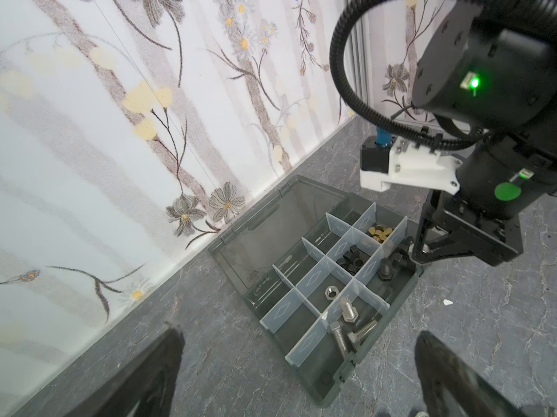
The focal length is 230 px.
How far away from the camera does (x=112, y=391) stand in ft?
0.21

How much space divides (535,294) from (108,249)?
0.76 metres

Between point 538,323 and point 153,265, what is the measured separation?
0.72 meters

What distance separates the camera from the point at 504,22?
0.10m

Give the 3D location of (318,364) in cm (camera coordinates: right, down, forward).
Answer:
(6.1, 21.8, 34.7)

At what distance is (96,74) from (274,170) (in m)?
0.44

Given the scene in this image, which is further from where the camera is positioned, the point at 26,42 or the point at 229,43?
the point at 229,43

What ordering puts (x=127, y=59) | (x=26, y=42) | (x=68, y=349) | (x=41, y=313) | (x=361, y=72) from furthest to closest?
1. (x=361, y=72)
2. (x=68, y=349)
3. (x=41, y=313)
4. (x=127, y=59)
5. (x=26, y=42)

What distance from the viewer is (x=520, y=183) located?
0.15 metres

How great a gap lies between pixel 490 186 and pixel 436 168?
0.04m

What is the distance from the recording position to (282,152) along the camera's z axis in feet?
2.36

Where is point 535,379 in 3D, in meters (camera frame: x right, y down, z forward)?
(0.309, 0.192, 0.254)

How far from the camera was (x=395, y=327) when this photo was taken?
343 millimetres

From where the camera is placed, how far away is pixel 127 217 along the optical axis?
0.53 m

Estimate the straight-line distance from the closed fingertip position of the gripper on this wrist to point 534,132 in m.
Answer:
0.19

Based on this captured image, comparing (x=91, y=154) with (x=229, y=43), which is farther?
(x=229, y=43)

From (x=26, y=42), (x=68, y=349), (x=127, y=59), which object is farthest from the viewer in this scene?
(x=68, y=349)

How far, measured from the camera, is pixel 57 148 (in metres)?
0.43

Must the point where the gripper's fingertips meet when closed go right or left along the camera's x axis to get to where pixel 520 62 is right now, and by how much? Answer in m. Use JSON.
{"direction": "right", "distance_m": 0.117}

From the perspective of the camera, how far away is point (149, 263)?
58.6cm

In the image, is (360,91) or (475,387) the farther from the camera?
(360,91)

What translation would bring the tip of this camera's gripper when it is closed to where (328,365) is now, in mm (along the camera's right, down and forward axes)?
(67, 167, 246)

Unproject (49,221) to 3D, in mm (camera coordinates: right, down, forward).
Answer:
(-405, 20, 453)

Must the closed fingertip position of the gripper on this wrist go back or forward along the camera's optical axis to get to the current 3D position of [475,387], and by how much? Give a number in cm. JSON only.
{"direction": "back", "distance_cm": 3.3}

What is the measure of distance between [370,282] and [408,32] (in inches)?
25.37

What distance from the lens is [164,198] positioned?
0.56 metres

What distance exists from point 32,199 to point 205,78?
14.65 inches
